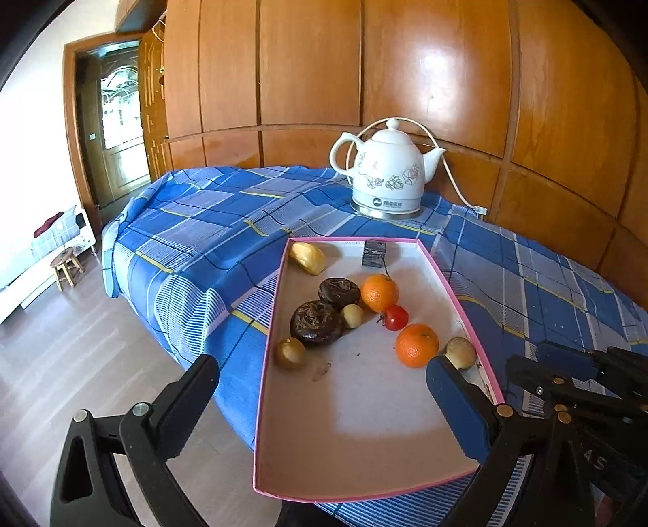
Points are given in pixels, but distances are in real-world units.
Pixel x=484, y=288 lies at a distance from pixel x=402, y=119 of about 459 millimetres.
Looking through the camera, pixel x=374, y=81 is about 478 millimetres away.
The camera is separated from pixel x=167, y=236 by 427 millimetres.
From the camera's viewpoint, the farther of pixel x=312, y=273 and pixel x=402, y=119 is pixel x=402, y=119.
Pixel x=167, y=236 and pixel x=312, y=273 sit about 330 millimetres from each other.
